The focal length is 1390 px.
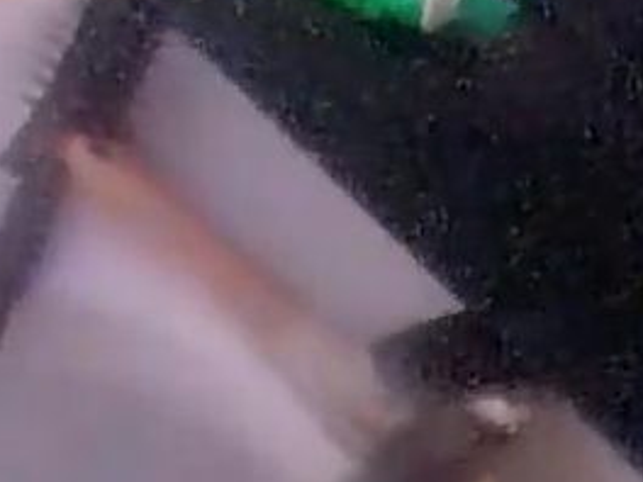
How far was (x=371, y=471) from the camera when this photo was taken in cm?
59.4

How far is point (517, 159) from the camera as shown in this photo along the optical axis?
540mm

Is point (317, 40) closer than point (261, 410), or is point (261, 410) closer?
point (317, 40)

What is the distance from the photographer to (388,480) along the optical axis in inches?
23.31

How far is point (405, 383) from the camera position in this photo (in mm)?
576

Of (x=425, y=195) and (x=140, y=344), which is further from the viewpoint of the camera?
(x=140, y=344)

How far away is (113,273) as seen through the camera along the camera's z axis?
645mm

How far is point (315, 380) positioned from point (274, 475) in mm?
48

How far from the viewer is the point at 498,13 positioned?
1.656 feet

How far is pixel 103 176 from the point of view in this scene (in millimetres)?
647

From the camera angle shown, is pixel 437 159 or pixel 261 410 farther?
pixel 261 410

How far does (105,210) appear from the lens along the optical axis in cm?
64.8

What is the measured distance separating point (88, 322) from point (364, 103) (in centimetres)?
18.2

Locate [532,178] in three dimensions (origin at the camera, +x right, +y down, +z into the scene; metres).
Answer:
(0.083, -0.024, 0.543)

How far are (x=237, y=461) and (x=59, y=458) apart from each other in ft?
0.262

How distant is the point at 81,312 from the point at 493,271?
195 millimetres

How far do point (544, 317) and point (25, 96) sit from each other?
25.6 centimetres

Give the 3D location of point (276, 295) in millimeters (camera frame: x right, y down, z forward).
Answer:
(-20, 25, 651)

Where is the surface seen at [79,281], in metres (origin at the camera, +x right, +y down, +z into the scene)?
(-0.108, 0.017, 0.641)

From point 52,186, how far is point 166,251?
0.194ft

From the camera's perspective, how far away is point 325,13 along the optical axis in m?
0.514
